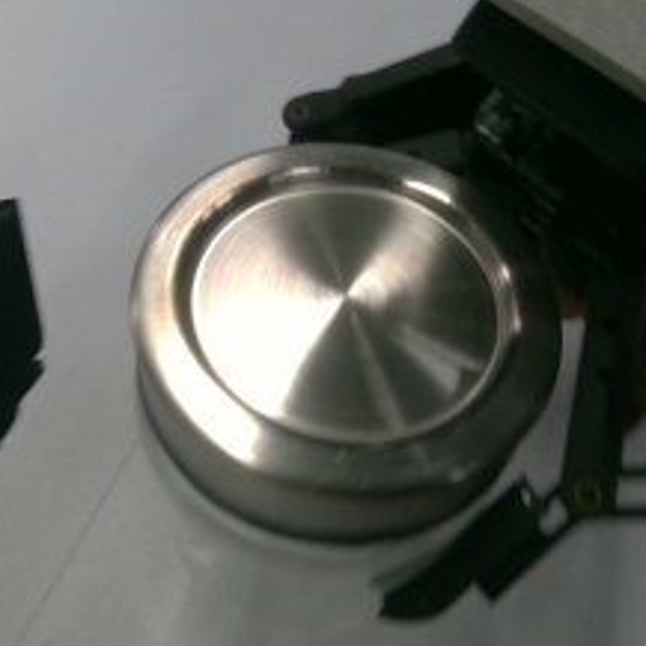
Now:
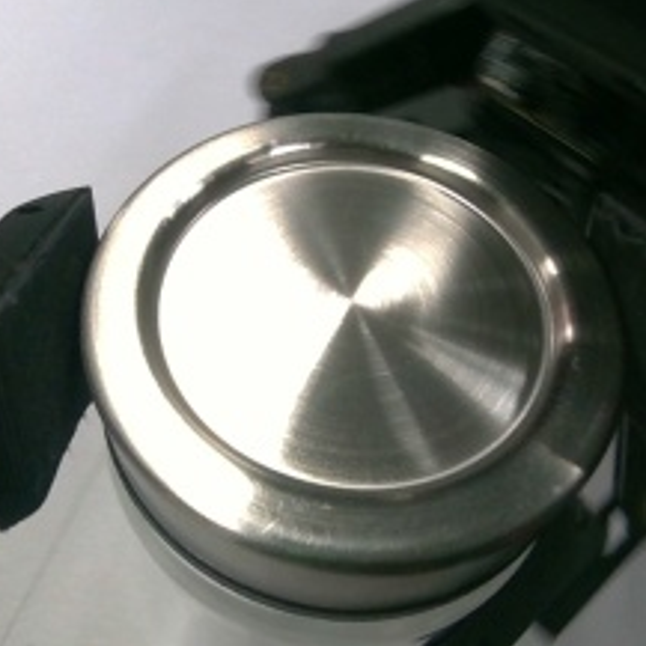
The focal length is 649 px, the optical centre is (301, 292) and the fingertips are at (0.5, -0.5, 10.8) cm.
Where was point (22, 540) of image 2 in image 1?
[45, 544]
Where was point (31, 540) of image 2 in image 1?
[53, 543]
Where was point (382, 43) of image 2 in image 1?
[391, 88]
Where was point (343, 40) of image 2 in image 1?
[357, 83]
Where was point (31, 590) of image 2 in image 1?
[49, 591]
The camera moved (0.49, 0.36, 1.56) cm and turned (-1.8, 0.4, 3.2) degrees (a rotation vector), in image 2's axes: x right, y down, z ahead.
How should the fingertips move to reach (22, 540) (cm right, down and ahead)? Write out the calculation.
In image 1: (45, 544)
Lens distortion: small
Corrected for the turn = (45, 544) rotated by (1.8, -0.4, -3.2) degrees = (57, 535)
Disparity in x = 57 - 22 = 35 px
Pixels from centre = 57 - 301 = -244 px
Depth = (focal length * move right - pixels from centre * move ahead) / disparity = (649 * 0.49 - (-244) * 1.56) / 35 = (318.01 - (-380.64)) / 35 = 698.65 / 35 = 20.0 cm
Right of the camera = (x - centre x) * depth / focal length = (22 - 301) * 20.0 / 649 = -8.6 cm
Down from the camera = (y - centre y) * depth / focal length = (540 - 292) * 20.0 / 649 = 7.6 cm
Offset = (right, down, depth) - fingertips = (-8.6, 7.6, 20.0) - (0.5, -0.5, 10.8) = (-9.1, 8.1, 9.2) cm
If I closed now, would that point be between the fingertips? no
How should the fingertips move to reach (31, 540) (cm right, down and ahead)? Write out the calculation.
In image 1: (53, 543)
Lens distortion: small
Corrected for the turn = (53, 543) rotated by (1.8, -0.4, -3.2) degrees = (64, 534)
Disparity in x = 64 - 31 = 33 px
Pixels from centre = 64 - 301 = -237 px
Depth = (focal length * move right - pixels from centre * move ahead) / disparity = (649 * 0.49 - (-237) * 1.56) / 33 = (318.01 - (-369.72)) / 33 = 687.73 / 33 = 20.8 cm
Right of the camera = (x - centre x) * depth / focal length = (31 - 301) * 20.8 / 649 = -8.7 cm
Down from the camera = (y - centre y) * depth / focal length = (540 - 292) * 20.8 / 649 = 7.9 cm
Offset = (right, down, depth) - fingertips = (-8.7, 7.9, 20.8) - (0.5, -0.5, 10.8) = (-9.2, 8.4, 10.0) cm
If I closed now, would that point be between the fingertips? no
